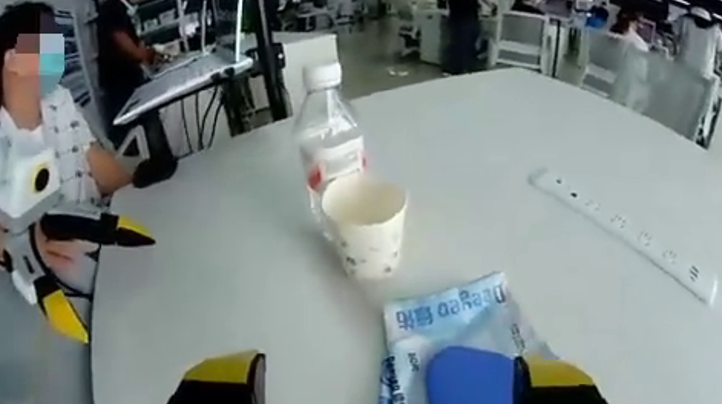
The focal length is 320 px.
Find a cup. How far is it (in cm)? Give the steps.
Pixel: (365, 205)
Edges: (364, 173), (364, 279)
Apparent size = 279 - 173 = 106 px
Real size: about 9.3 cm
Depth = focal length * real size / apparent size = 320 * 9.3 / 106 = 28.1 cm
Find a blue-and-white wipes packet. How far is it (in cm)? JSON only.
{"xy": [426, 334], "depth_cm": 23.3}
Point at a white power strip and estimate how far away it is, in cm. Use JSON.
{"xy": [546, 181], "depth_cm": 40.4}
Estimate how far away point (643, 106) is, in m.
0.983
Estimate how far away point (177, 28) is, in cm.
327.8
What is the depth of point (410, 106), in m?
0.634
